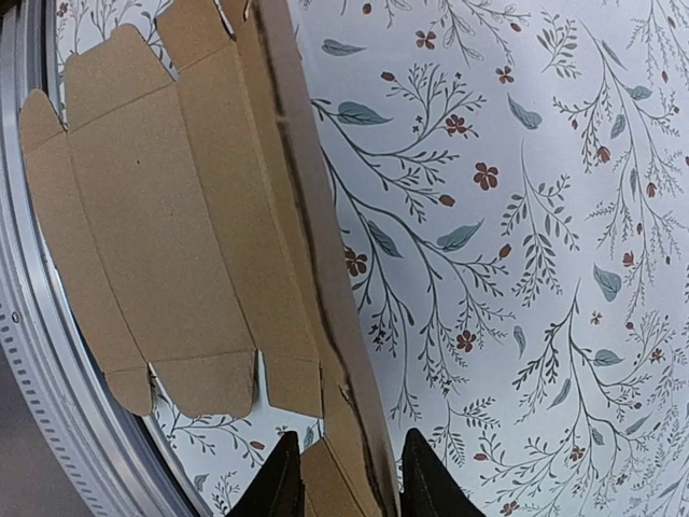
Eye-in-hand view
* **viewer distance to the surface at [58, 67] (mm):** 205
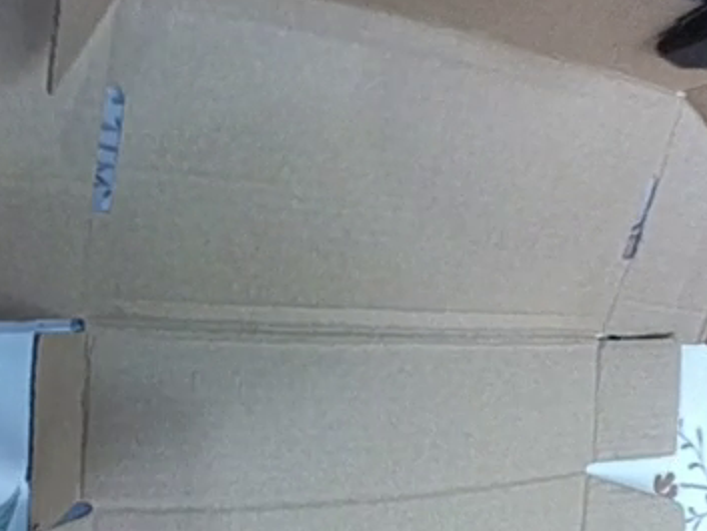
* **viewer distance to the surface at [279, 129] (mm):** 160
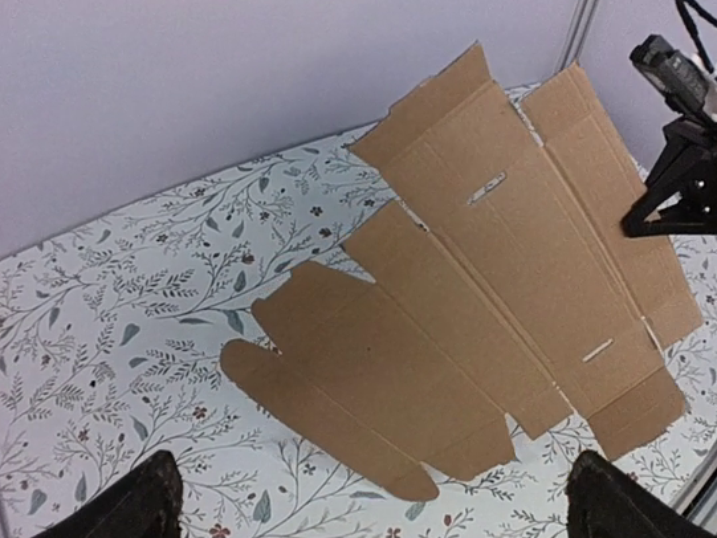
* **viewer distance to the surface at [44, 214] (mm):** 527
